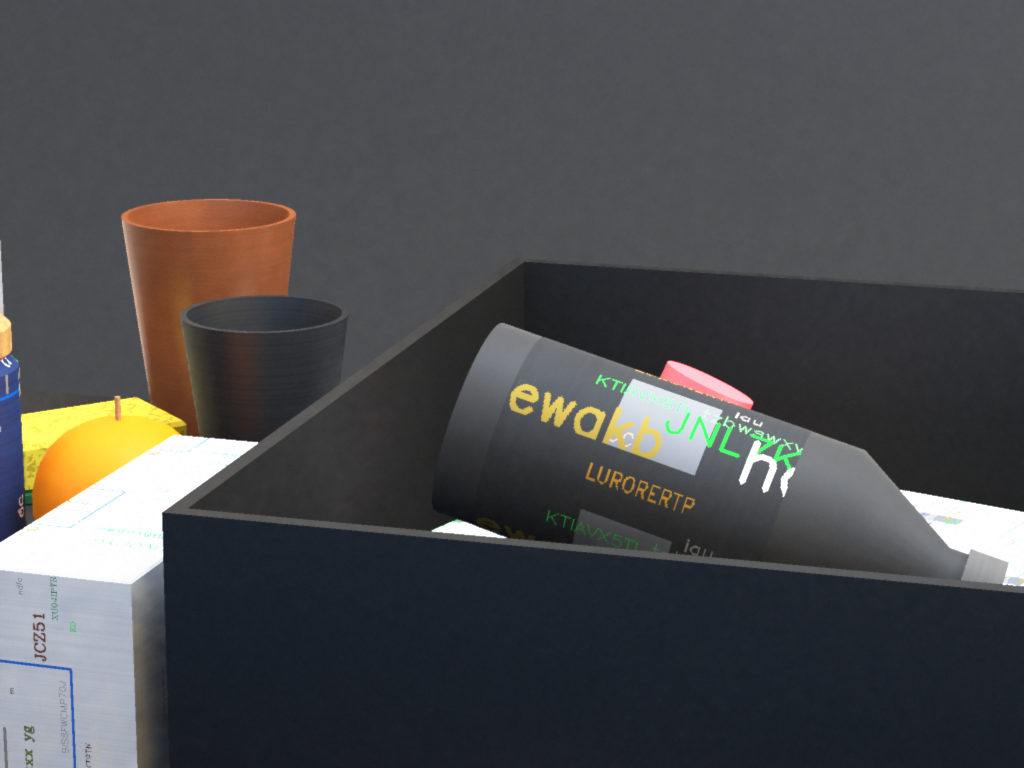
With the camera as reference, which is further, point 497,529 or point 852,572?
point 497,529

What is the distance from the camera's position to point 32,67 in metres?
1.69

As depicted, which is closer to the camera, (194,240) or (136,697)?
(136,697)

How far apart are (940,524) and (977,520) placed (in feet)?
0.05

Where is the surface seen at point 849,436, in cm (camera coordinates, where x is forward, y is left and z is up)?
(113.0, -15.0, -2.3)

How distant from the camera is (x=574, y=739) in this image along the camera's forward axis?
0.77 metres

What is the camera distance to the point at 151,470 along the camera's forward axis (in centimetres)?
92.2

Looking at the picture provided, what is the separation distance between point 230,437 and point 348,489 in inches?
9.55

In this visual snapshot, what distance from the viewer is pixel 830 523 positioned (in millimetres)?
812

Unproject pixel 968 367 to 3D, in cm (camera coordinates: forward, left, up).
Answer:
(110.7, -19.8, 0.7)

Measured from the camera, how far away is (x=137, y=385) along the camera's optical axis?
1.73 m

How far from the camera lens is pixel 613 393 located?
83.4 centimetres

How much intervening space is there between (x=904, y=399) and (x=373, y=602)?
1.346 feet

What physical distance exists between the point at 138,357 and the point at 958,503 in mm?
844

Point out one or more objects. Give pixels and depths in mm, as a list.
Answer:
- bottle (668, 471): 820 mm

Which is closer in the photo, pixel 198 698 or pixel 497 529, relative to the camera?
pixel 198 698

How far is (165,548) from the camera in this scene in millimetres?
789

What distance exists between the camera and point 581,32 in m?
1.59
